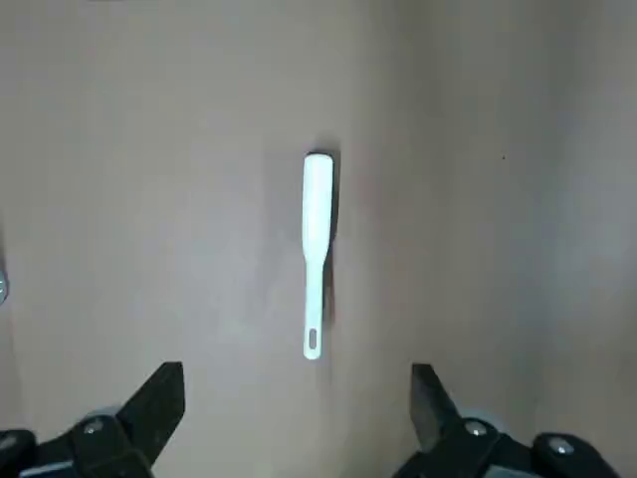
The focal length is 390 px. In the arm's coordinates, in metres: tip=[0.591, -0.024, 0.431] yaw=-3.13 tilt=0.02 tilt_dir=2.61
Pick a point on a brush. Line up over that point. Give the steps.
Brush: at (316, 251)
Spot straight below the gripper: (313, 242)
Offset right in the picture ≈ 0.004 m
Offset up in the picture ≈ -0.012 m
Picture right, in the arm's axes = (cos(yaw), sin(yaw)) = (cos(-3.13), sin(-3.13)) = (-1.000, -0.012)
Picture up, in the arm's axes = (-sin(yaw), cos(yaw)) = (0.012, -1.000)
Move = offset right × picture right + offset up × picture up = 0.004 × (-1.000, -0.012) + (-0.012) × (0.012, -1.000) = (-0.004, 0.012) m
Goal = tip + move = (0.591, -0.024) + (-0.004, 0.012) = (0.587, -0.012) m
Distance to move = √((-0.004)² + 0.012²) = 0.013 m
Lined up before moving (within 0.02 m)? 0.013 < 0.02, so yes
